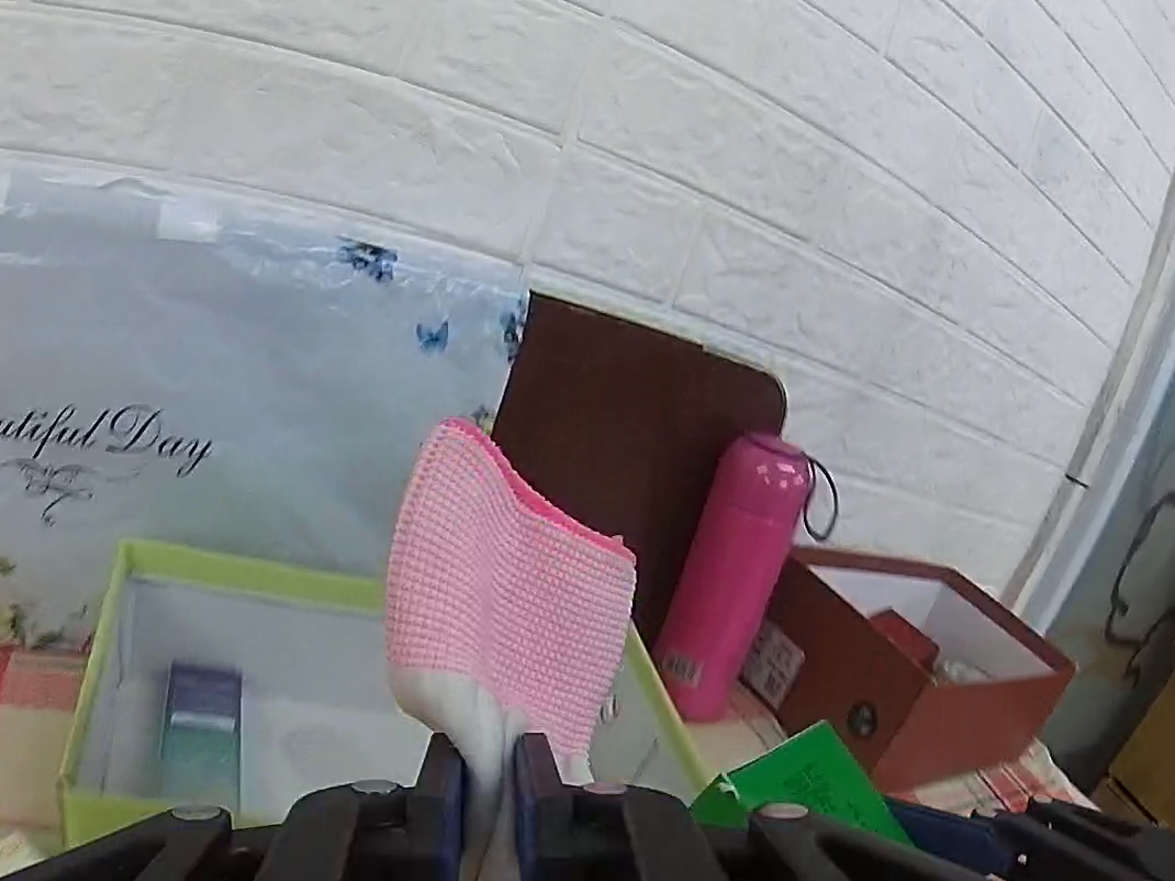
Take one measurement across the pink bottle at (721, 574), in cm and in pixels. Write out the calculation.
Real span ≈ 6.1 cm
Opposite edges: (686, 561), (770, 593)
Apparent span = sqrt((770 - 686)^2 + (593 - 561)^2) = 90 px
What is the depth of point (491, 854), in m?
0.127
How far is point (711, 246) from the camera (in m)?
0.472
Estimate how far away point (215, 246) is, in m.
0.358
